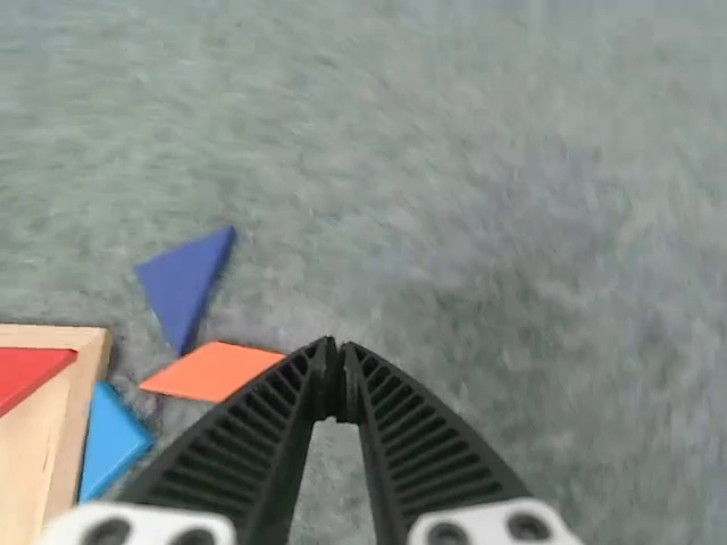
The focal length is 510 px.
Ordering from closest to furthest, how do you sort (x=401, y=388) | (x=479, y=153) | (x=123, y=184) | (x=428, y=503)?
(x=428, y=503) < (x=401, y=388) < (x=123, y=184) < (x=479, y=153)

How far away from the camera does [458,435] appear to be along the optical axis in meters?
0.096

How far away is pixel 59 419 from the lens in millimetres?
216

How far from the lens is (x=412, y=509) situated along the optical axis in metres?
0.081

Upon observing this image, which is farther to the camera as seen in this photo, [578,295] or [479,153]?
[479,153]

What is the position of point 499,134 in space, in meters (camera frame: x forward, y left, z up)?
(0.300, -0.073, 0.081)

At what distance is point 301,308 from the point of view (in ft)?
0.810

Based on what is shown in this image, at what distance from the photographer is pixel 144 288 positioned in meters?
0.234

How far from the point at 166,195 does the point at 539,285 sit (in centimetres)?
19.7

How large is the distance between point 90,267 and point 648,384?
0.273 meters

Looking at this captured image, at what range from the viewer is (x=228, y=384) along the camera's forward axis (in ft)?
0.728

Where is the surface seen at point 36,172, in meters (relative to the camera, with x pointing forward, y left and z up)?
(0.260, 0.171, 0.051)

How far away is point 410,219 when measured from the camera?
0.893 feet

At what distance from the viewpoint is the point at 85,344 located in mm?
222

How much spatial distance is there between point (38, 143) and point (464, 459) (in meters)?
0.277

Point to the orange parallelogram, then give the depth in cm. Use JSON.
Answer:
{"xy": [216, 371], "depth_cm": 22.3}

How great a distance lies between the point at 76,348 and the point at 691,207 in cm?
32.4

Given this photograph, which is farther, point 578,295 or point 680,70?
point 680,70
